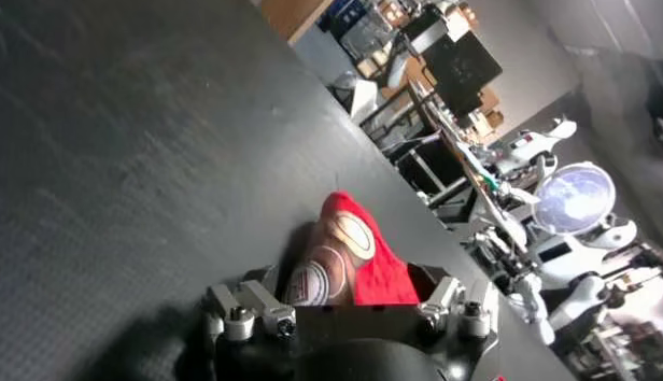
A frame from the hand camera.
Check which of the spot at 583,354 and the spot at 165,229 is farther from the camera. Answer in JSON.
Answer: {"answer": "spot at 583,354"}
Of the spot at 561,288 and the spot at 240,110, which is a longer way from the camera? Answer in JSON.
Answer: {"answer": "spot at 561,288"}
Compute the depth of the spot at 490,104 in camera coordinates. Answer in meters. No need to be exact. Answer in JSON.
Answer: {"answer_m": 6.8}
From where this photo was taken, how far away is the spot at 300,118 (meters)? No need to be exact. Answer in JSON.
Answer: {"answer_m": 0.4}
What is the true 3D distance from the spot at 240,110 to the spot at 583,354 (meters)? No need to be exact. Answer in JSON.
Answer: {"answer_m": 3.7}
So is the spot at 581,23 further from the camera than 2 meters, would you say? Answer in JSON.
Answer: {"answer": true}
